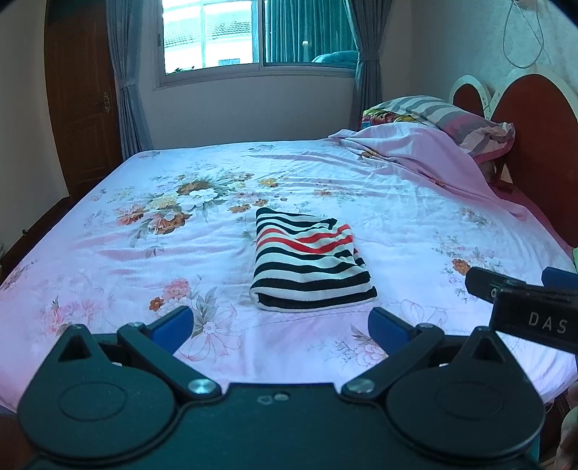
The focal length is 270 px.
What depth does the camera see pixel (319, 67) at in m? Digits only.
=> 1.81
In this picture, how far from the camera is the sheet near (108, 253) in m? Digits only.
=> 0.61
Depth of pixel (136, 113) from the viewer in m? Digits only.
=> 1.75
Pixel (373, 289) is how far from the camera in m? Digits only.
=> 0.46
